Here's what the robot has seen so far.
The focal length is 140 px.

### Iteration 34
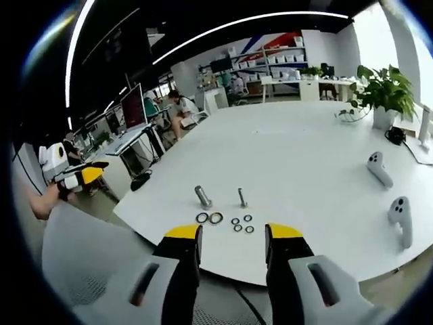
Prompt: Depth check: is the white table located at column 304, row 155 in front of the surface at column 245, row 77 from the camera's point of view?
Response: Yes

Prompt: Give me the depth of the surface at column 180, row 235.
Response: 3.2 in


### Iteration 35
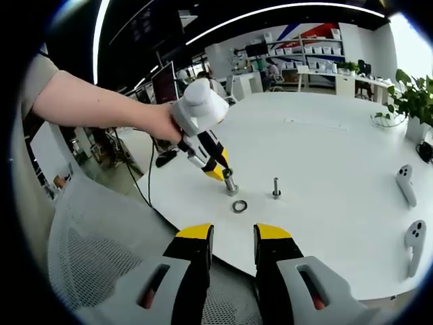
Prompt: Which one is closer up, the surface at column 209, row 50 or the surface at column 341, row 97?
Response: The surface at column 341, row 97

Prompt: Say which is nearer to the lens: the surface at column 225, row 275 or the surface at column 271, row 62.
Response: The surface at column 225, row 275

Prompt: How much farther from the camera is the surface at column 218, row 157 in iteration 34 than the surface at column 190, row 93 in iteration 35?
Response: 15.2 in

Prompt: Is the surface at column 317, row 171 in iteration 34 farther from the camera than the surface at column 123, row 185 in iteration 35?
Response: No


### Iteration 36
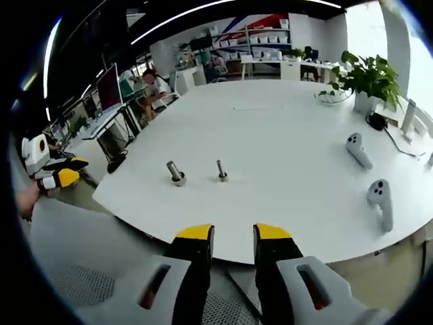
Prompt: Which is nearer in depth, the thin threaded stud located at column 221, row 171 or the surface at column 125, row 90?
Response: The thin threaded stud located at column 221, row 171

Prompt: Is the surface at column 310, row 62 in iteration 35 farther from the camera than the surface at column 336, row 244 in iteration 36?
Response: Yes

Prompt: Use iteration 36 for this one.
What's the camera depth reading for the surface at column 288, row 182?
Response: 11.9 in

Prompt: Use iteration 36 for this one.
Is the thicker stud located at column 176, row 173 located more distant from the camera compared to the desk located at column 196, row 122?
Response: No

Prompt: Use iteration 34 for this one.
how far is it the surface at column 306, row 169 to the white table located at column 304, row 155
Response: 2.7 in

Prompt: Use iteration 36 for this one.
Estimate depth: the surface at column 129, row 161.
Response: 18.9 in

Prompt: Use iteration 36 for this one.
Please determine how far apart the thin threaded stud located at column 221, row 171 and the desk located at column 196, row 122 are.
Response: 13.9 in

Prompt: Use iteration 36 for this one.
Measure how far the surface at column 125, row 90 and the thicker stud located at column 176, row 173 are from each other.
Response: 79.4 in

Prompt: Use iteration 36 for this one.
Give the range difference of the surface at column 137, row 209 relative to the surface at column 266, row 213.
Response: 2.0 in

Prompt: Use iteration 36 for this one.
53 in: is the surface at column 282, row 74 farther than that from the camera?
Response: Yes

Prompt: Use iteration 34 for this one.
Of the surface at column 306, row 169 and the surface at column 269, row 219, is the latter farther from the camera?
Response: No

